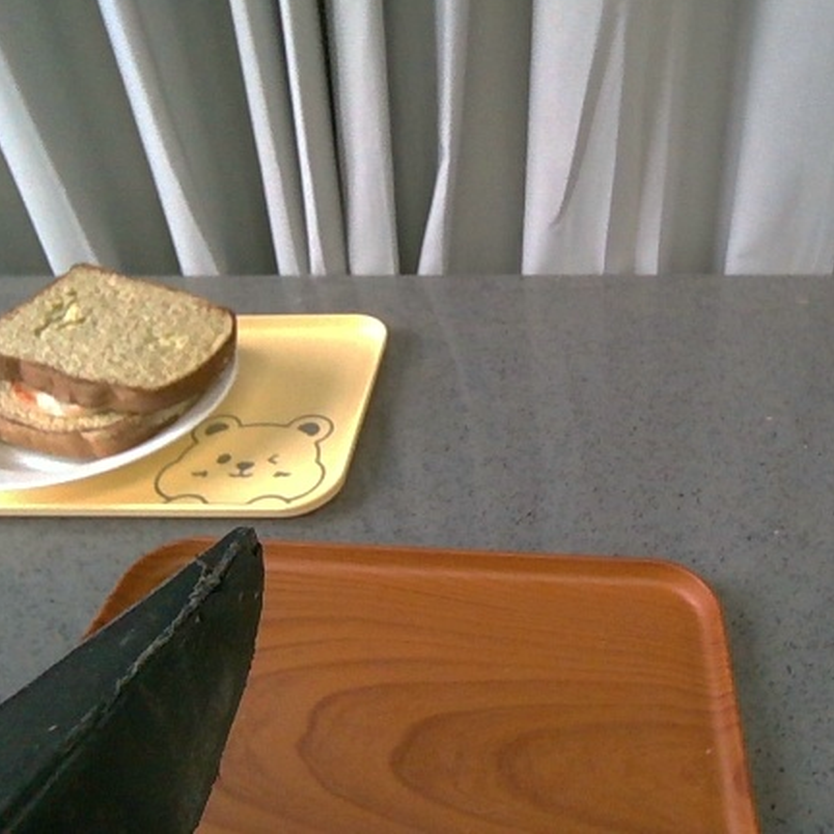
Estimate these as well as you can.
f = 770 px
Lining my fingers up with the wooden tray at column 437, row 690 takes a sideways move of 0.05 meters to the left.
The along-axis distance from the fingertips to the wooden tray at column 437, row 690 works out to 0.16 meters.
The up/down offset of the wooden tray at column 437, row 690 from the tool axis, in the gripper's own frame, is 0.23 meters down.
